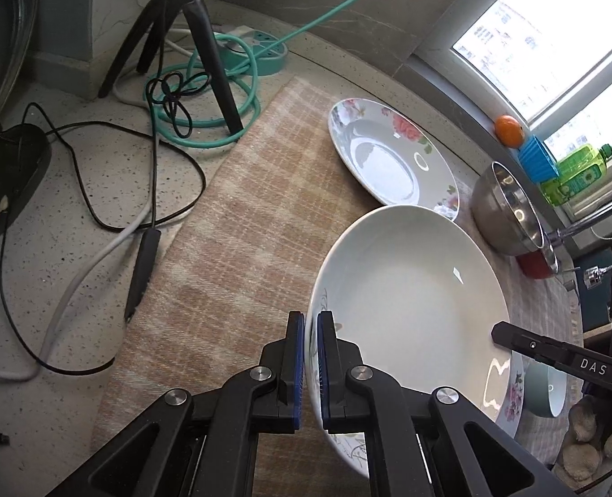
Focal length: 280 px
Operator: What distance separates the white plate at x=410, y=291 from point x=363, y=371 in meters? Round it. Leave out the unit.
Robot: 0.11
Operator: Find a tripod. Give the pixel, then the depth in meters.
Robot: x=209, y=58, 0.19 metres
